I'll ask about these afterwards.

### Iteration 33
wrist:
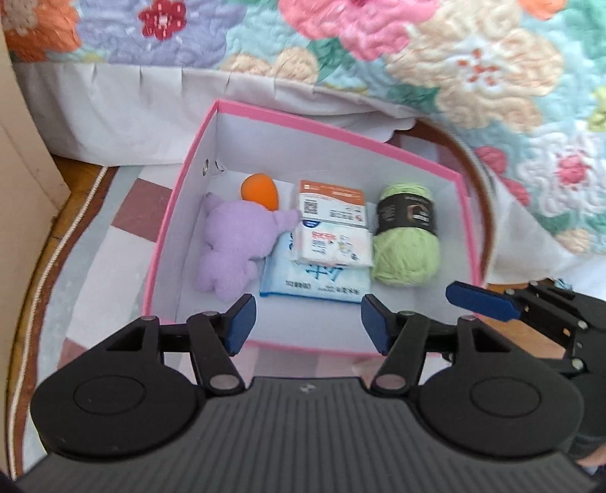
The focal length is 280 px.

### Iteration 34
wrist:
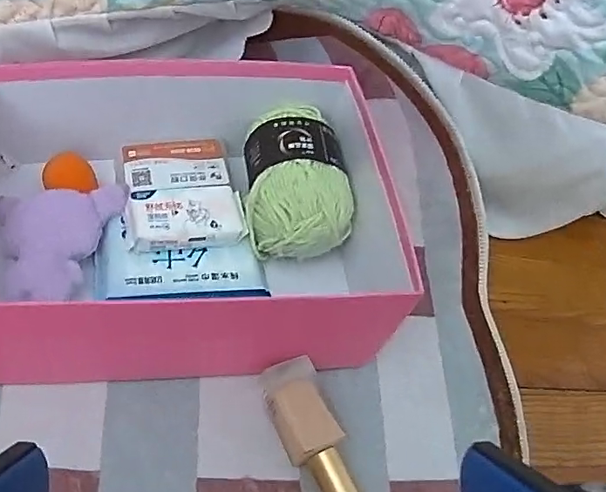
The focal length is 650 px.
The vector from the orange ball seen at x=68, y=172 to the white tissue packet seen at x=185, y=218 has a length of 3.9 in.
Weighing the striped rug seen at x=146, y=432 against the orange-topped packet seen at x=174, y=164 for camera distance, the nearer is the striped rug.
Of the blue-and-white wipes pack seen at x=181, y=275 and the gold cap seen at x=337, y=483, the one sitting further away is the blue-and-white wipes pack.
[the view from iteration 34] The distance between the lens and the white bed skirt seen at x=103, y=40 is 19.5 in.
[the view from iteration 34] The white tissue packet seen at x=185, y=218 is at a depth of 18.2 in.
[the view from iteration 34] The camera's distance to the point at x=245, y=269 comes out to 18.7 in.
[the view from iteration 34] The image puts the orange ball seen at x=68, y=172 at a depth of 18.4 in.
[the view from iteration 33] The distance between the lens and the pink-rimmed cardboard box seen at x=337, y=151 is 11.3 in.
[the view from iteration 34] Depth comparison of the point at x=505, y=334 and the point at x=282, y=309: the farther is the point at x=505, y=334.
